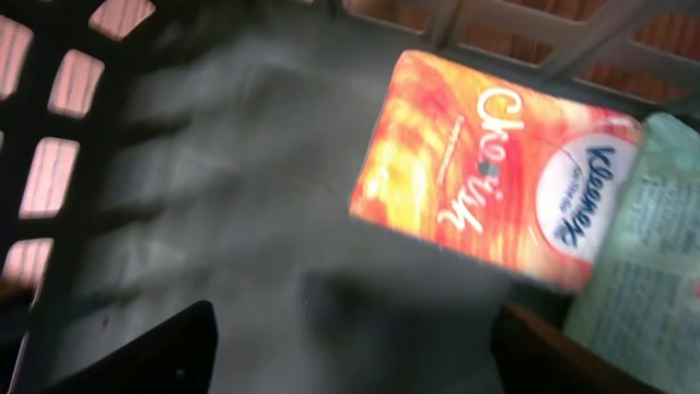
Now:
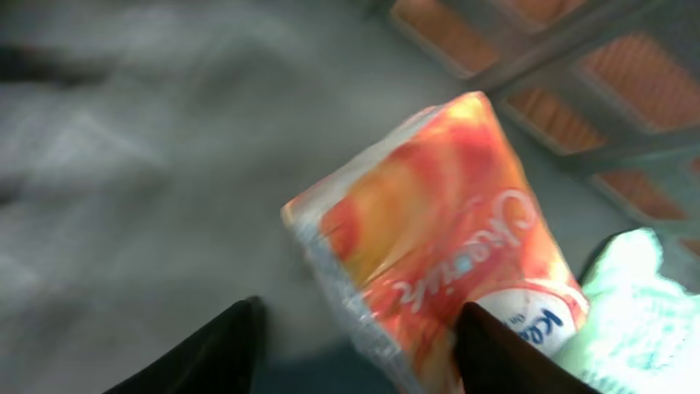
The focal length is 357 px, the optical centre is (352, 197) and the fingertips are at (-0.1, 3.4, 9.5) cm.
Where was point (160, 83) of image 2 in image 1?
[222, 115]
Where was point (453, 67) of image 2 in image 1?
[407, 30]
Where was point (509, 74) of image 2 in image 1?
[446, 19]
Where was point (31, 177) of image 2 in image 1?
[167, 195]
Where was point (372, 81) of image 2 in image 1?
[358, 64]
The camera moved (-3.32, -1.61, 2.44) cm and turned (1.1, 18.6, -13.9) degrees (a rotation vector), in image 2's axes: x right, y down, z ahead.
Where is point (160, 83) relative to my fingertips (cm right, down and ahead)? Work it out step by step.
Match in image 1: (222, 115)
Lens distortion: small
With the camera's turn undone = (222, 115) rotated by (-1.1, -18.6, 13.9) degrees = (99, 58)
Parallax in x = 99 − 160 = -61 px
Pixels from centre = 99 − 352 = -253 px
Depth = (focal length × move right − pixels from centre × move ahead) ÷ parallax = (357 × (-3.32) − (-253) × 2.44) ÷ (-61) = (-1185.24 − (-617.32)) ÷ (-61) = -567.92 ÷ (-61) = 9.3 cm
Right of the camera = (x − centre x) × depth ÷ focal length = (160 − 352) × 9.3 ÷ 357 = -5.0 cm
Down from the camera = (y − centre y) × depth ÷ focal length = (83 − 197) × 9.3 ÷ 357 = -3.0 cm
Offset = (right, down, depth) − fingertips = (-5.0, -3.0, 9.3) − (-0.1, 3.4, 9.5) = (-4.9, -6.4, -0.2) cm
Between the fingers? no
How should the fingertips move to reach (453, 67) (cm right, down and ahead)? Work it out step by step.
Match in image 1: (407, 30)
Lens distortion: small
With the camera's turn undone = (407, 30) rotated by (-1.1, -18.6, 13.9) degrees = (328, 44)
Parallax in x = 328 − 453 = -125 px
Pixels from centre = 328 − 352 = -24 px
Depth = (focal length × move right − pixels from centre × move ahead) ÷ parallax = (357 × (-3.32) − (-24) × 2.44) ÷ (-125) = (-1185.24 − (-58.56)) ÷ (-125) = -1126.68 ÷ (-125) = 9.0 cm
Right of the camera = (x − centre x) × depth ÷ focal length = (453 − 352) × 9.0 ÷ 357 = 2.5 cm
Down from the camera = (y − centre y) × depth ÷ focal length = (67 − 197) × 9.0 ÷ 357 = -3.3 cm
Offset = (right, down, depth) − fingertips = (2.5, -3.3, 9.0) − (-0.1, 3.4, 9.5) = (2.6, -6.7, -0.5) cm
Between the fingers? no
